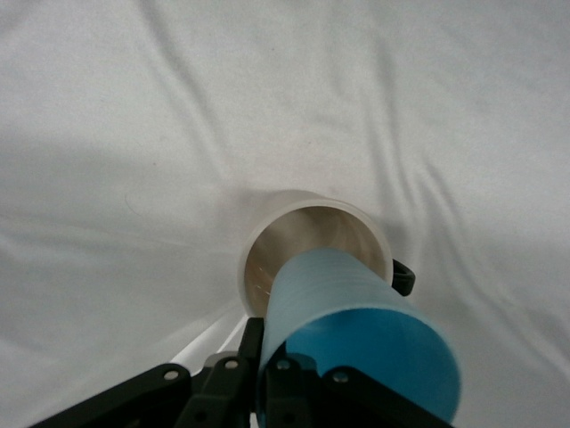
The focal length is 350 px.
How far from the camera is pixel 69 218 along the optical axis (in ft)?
0.868

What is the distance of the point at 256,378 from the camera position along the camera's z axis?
0.126m

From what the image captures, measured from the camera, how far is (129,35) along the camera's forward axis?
24.7 cm

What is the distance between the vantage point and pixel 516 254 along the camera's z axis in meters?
0.315

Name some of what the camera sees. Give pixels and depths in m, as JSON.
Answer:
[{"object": "blue cup", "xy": [356, 343], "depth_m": 0.196}, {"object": "white mug", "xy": [312, 254], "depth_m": 0.197}]

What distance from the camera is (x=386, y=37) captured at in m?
0.267

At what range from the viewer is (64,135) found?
0.254 m

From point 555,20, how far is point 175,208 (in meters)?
0.342

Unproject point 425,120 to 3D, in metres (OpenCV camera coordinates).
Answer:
(0.113, -0.080, 0.283)

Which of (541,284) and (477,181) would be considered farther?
(541,284)

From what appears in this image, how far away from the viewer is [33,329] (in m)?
0.277

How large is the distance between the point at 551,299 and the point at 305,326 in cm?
27.0

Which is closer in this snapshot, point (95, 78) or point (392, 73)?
point (95, 78)

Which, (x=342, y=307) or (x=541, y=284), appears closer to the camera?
(x=342, y=307)

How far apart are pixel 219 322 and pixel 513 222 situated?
0.275m

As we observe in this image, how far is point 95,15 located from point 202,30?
0.243ft

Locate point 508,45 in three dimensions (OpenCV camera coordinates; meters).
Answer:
(0.180, -0.140, 0.279)

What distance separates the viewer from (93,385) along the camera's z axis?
0.291m
